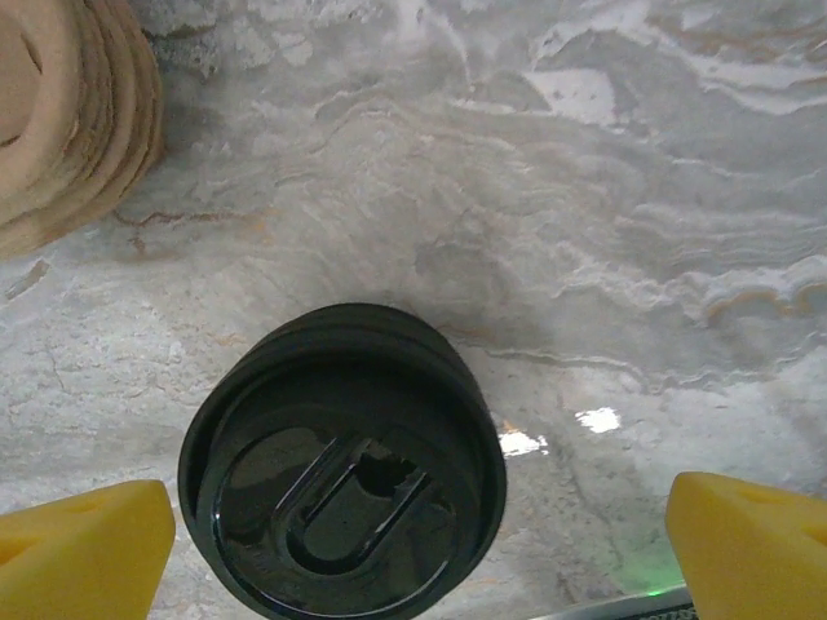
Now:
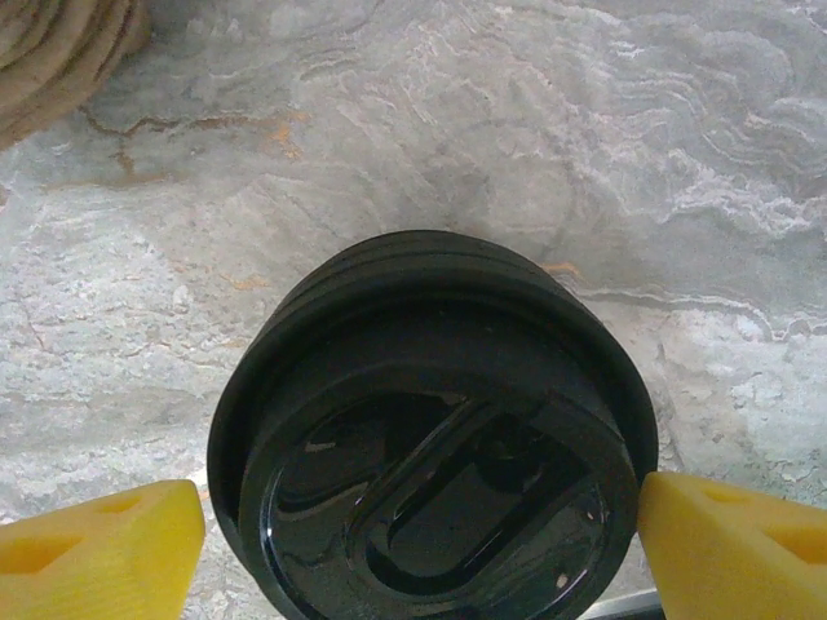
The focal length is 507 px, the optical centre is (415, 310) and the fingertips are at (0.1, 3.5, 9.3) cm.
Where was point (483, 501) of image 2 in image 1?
[364, 503]
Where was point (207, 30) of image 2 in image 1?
[206, 149]
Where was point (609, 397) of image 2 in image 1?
[466, 430]
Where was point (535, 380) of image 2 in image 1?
[388, 415]
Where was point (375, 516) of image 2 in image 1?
[291, 512]
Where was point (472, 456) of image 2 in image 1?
[353, 470]
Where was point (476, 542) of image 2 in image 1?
[362, 534]
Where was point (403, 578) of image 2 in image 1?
[313, 560]
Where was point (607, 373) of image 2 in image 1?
[462, 412]
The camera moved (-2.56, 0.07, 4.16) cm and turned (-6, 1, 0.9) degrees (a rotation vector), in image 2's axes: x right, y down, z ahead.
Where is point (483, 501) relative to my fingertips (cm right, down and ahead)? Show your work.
Match in image 1: (364, 503)
Lens distortion: small
Without the rotation = (364, 503) rotated by (6, -1, -0.9) degrees = (359, 445)
Shift in x = 359 - 483 = -124 px
Pixels from centre = 359 - 415 = -56 px
Depth = (focal length · move right - pixels from centre · move ahead) / shift = (507 · (-2.56) - (-56) · 4.16) / (-124) = (-1297.92 - (-232.96)) / (-124) = -1064.96 / (-124) = 8.6 cm
Right of the camera = (x - centre x) · depth / focal length = (483 - 415) · 8.6 / 507 = 1.2 cm
Down from the camera = (y - centre y) · depth / focal length = (501 - 310) · 8.6 / 507 = 3.2 cm
From the fingertips = (right, down, depth) - fingertips = (1.2, 3.2, 8.6) - (0.1, 3.5, 9.3) = (1.1, -0.3, -0.7) cm
If I closed now, would that point be between the fingertips? yes
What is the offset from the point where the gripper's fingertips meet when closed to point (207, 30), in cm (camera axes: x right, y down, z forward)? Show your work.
Match in image 1: (206, 149)
Lens distortion: small
Without the rotation = (206, 149) rotated by (6, -1, -0.9) degrees = (184, 90)
Shift in y = 90 - 30 = 60 px
Pixels from centre = 90 - 310 = -220 px
Depth = (focal length · move down - pixels from centre · move ahead) / shift = (507 · 0.07 - (-220) · 4.16) / 60 = (35.49 - (-915.2)) / 60 = 950.69 / 60 = 15.8 cm
Right of the camera ≈ -6.6 cm
Down from the camera ≈ -8.9 cm
From the fingertips = (right, down, depth) - fingertips = (-6.6, -8.9, 15.8) - (0.1, 3.5, 9.3) = (-6.7, -12.4, 6.5) cm
If I closed now, would that point be between the fingertips? no
